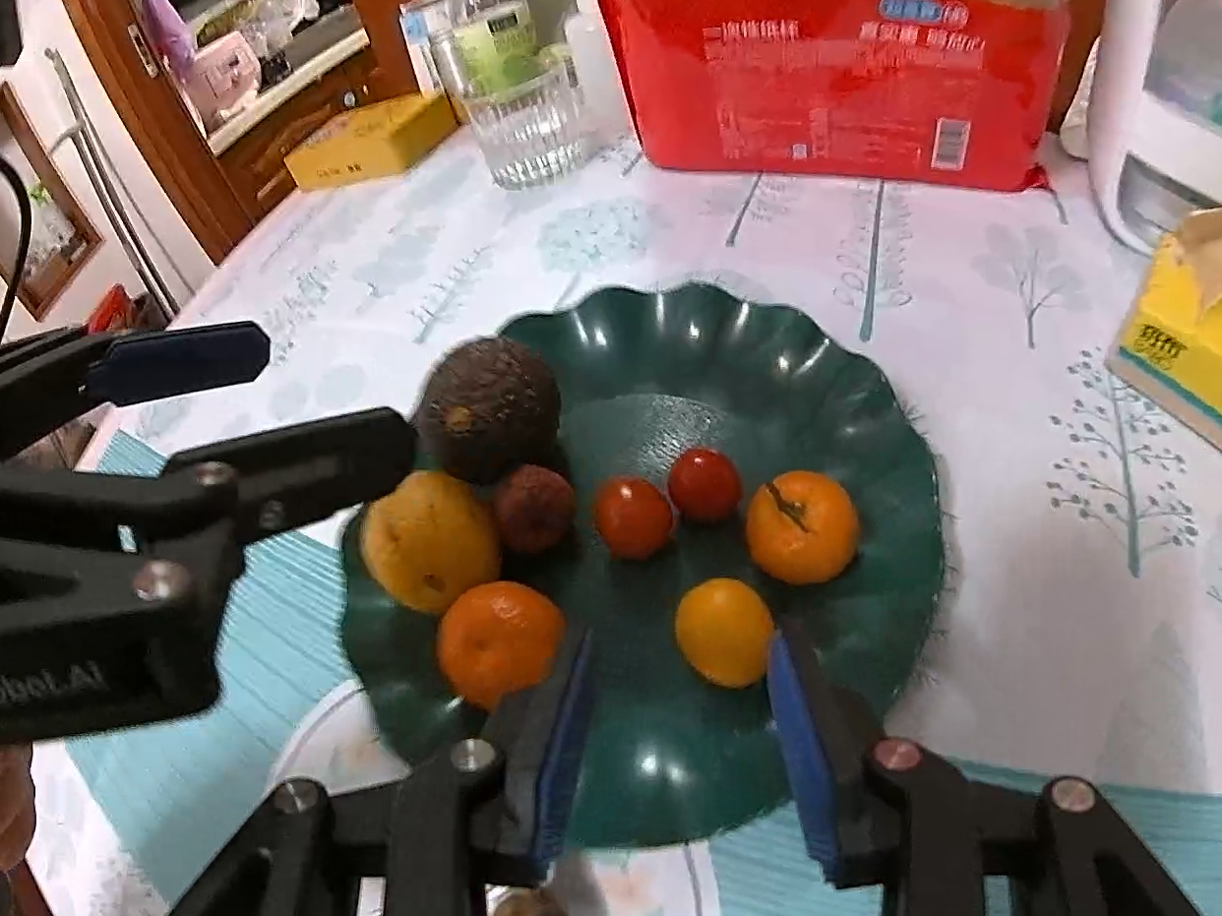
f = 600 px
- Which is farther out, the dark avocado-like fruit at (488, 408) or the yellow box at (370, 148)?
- The yellow box.
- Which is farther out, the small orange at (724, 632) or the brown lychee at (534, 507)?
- The brown lychee.
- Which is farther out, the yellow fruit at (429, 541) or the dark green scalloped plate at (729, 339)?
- The dark green scalloped plate.
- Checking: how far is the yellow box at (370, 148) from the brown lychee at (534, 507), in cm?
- 47.5 cm.
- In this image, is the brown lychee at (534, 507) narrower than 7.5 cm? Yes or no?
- Yes.
